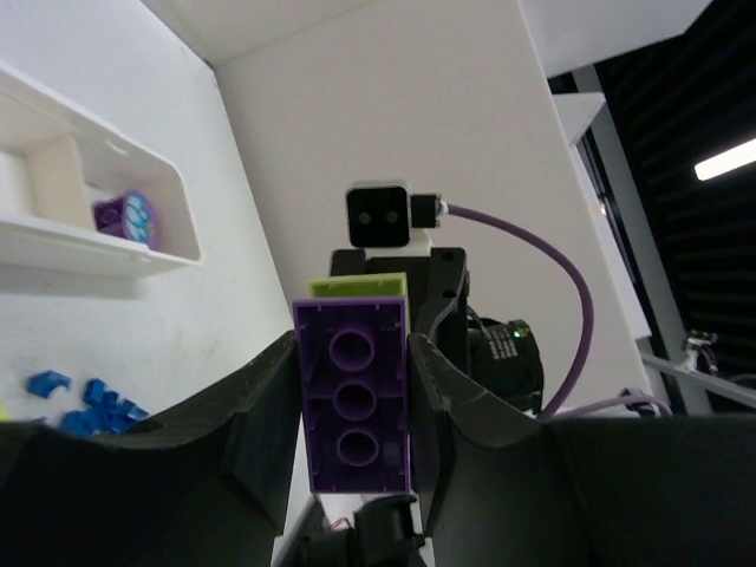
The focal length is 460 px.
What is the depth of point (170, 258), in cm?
35.7
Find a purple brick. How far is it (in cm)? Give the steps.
Location: (350, 337)
Endpoints: (349, 297), (354, 491)
Size in pixels = √((354 - 349)² + (491 - 297)²) = 194 px
Physical size ≈ 6.0 cm
Distance = focal length · physical size / size in pixels = 460 · 6.0 / 194 = 14.2 cm
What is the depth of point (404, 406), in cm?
13.5
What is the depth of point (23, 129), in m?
0.29
